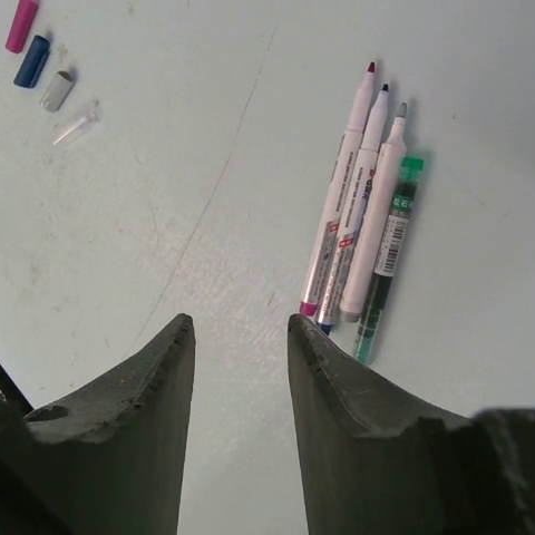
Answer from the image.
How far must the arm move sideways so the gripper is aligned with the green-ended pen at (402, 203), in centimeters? Best guess: 7.9 centimeters right.
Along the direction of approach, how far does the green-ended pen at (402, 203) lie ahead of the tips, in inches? Roughly 3.6 inches ahead of the tips.
